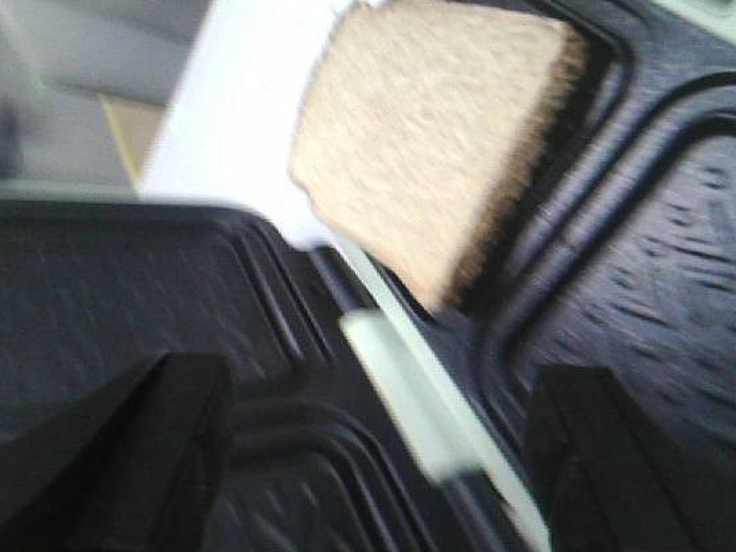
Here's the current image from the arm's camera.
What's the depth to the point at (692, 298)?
18.5cm
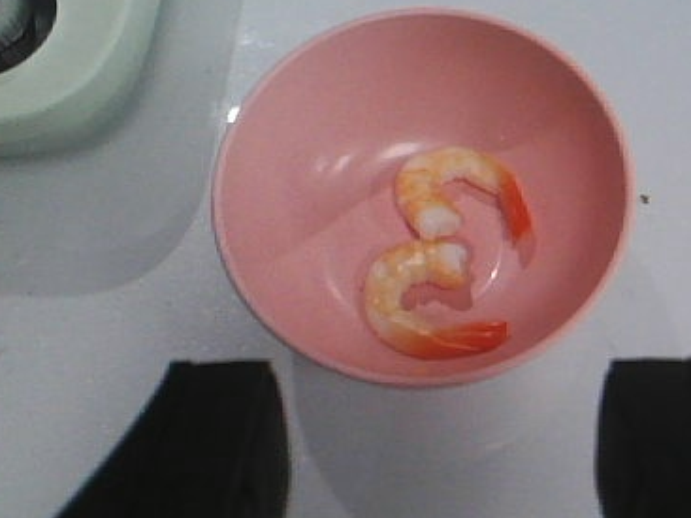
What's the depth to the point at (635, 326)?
32.8cm
